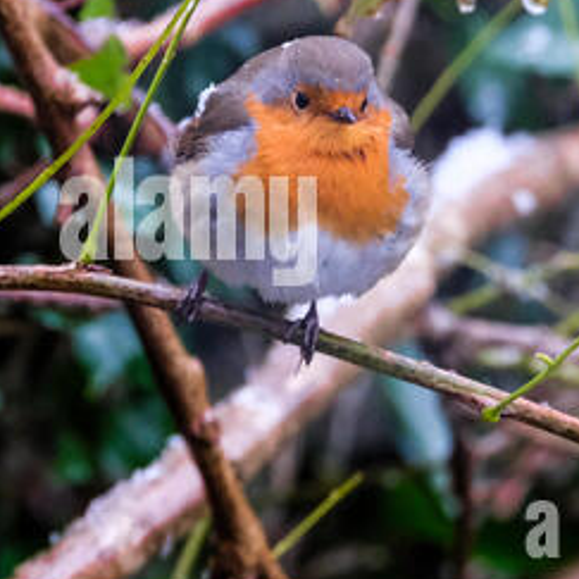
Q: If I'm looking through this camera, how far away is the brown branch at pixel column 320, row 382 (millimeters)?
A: I'd say 715 mm.
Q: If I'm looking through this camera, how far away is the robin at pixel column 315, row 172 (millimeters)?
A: I'd say 512 mm.
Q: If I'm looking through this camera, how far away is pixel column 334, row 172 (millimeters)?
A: I'd say 513 mm.
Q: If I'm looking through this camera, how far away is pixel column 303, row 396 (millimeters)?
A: I'd say 706 mm.
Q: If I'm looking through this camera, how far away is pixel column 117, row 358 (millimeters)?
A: I'd say 697 mm.
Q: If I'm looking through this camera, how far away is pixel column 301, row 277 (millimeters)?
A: I'd say 520 mm.
